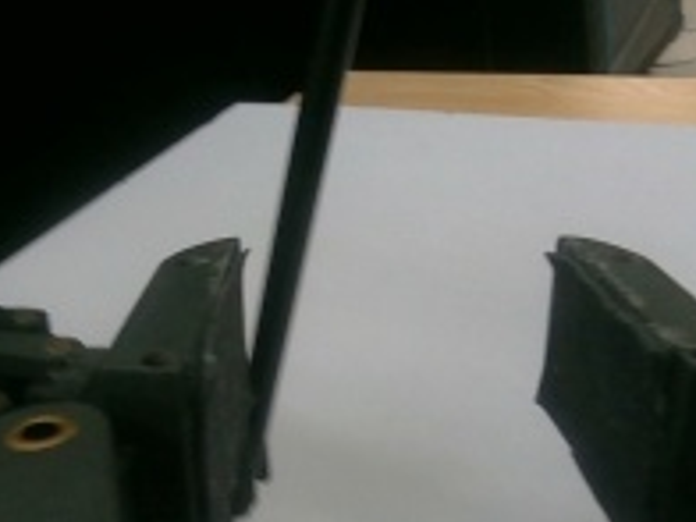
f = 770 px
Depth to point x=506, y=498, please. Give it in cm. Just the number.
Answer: 24.9
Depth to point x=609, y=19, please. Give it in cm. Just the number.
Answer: 167.0
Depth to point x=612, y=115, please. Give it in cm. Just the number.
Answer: 48.5
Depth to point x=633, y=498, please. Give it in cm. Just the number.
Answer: 8.4
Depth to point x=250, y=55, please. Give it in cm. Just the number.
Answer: 150.4
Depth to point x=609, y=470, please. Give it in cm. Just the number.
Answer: 9.0
